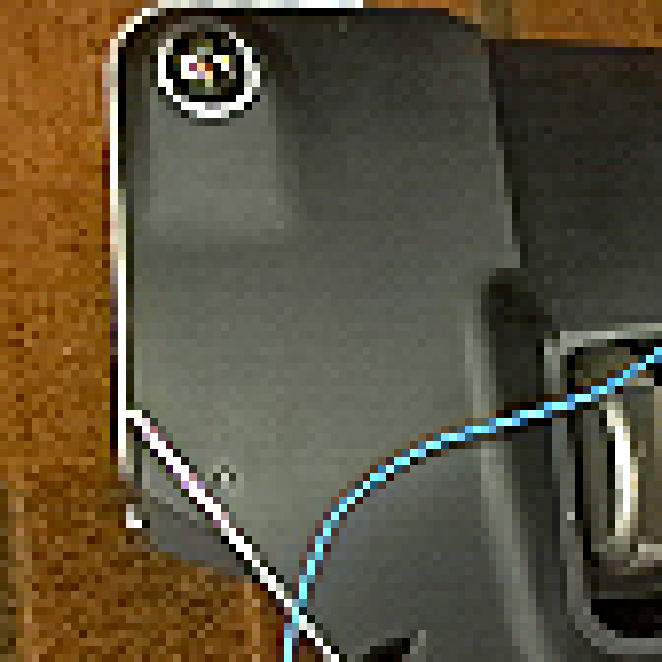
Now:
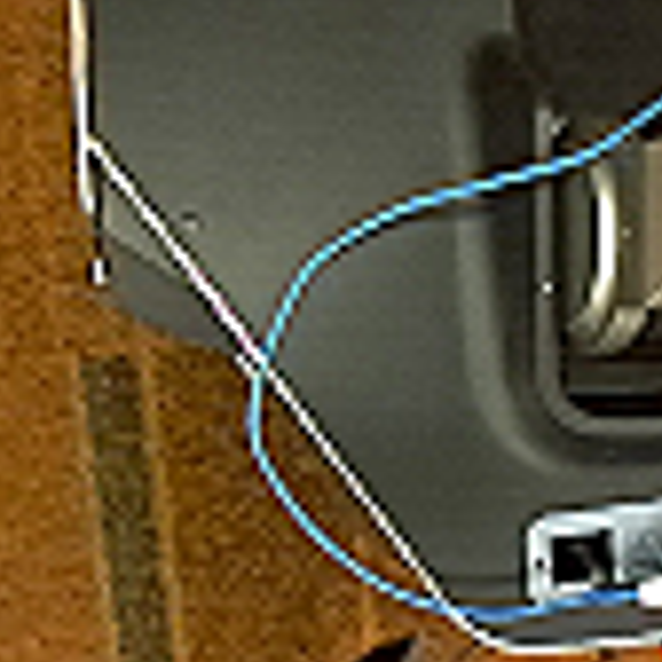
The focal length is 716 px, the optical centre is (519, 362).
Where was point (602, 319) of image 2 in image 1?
[628, 545]
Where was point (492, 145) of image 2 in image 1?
[508, 376]
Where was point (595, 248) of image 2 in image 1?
[612, 476]
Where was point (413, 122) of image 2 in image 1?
[431, 360]
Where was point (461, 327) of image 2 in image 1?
[486, 556]
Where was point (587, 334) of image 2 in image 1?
[616, 555]
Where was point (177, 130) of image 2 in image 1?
[211, 390]
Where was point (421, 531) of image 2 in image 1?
out of view
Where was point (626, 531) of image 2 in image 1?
out of view
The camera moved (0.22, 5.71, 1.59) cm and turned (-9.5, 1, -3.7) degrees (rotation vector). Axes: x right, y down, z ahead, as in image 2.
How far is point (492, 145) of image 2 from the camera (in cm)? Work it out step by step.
Match in image 1: (508, 376)
Lens distortion: small
With the camera's turn undone = (508, 376) rotated by (9.5, -1, 3.7) degrees = (498, 255)
Disparity in y = 255 - 145 = 110 px
Pixels from centre = 255 - 362 = -107 px
Depth = (focal length * move down - pixels from centre * move ahead) / disparity = (716 * 5.71 - (-107) * 1.59) / 110 = (4088.36 - (-170.13)) / 110 = 4258.49 / 110 = 38.7 cm
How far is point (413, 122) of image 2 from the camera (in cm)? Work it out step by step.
Match in image 1: (431, 360)
Lens distortion: small
With the camera's turn undone = (431, 360) rotated by (9.5, -1, 3.7) degrees = (421, 234)
Disparity in y = 234 - 122 = 112 px
Pixels from centre = 234 - 362 = -128 px
Depth = (focal length * move down - pixels from centre * move ahead) / disparity = (716 * 5.71 - (-128) * 1.59) / 112 = (4088.36 - (-203.52)) / 112 = 4291.88 / 112 = 38.3 cm
